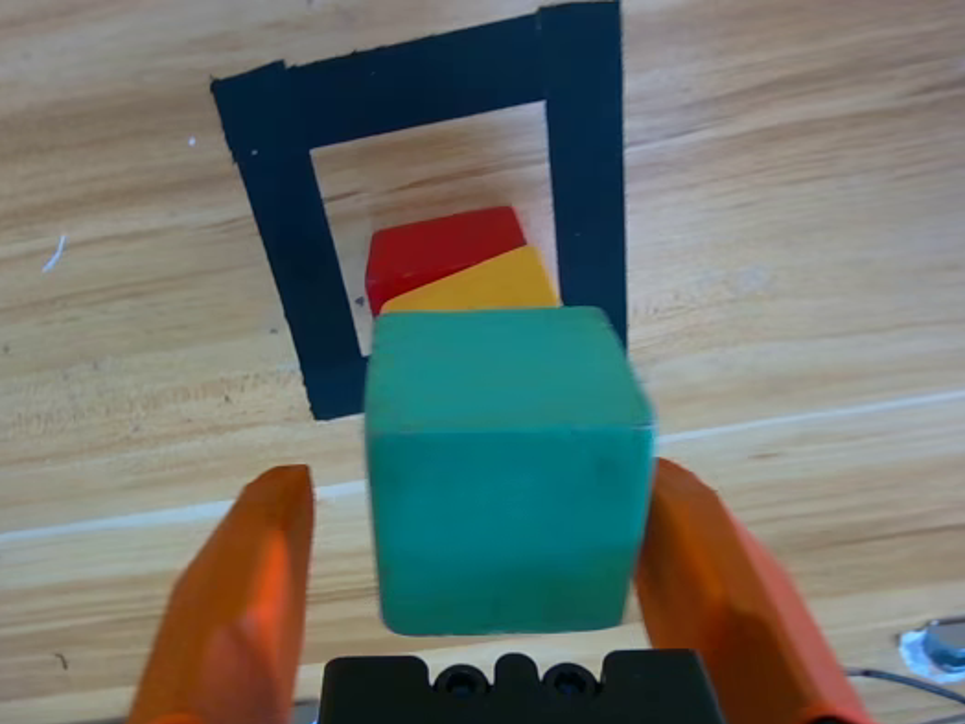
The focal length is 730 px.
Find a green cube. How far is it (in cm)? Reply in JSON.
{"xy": [511, 424], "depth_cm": 9.8}
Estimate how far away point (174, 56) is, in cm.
17.8
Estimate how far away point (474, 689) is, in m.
0.08
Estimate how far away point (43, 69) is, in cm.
17.9
